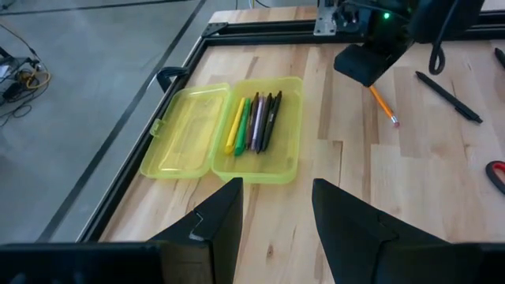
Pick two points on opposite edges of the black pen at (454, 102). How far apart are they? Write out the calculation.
Actual size: about 13.9 cm
Endpoints: (416, 72), (480, 122)
Size in the image = sqrt((480 - 416)^2 + (122 - 72)^2) = 81 px
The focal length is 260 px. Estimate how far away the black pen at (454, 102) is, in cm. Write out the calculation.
Distance from the camera = focal length * actual size / size in the image = 260 * 13.9 / 81 = 44.6 cm
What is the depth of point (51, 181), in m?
1.667
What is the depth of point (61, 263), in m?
0.035
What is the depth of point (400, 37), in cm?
33.7
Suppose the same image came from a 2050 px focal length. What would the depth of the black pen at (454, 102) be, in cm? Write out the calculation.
Distance from the camera = focal length * actual size / size in the image = 2050 * 13.9 / 81 = 351.8 cm
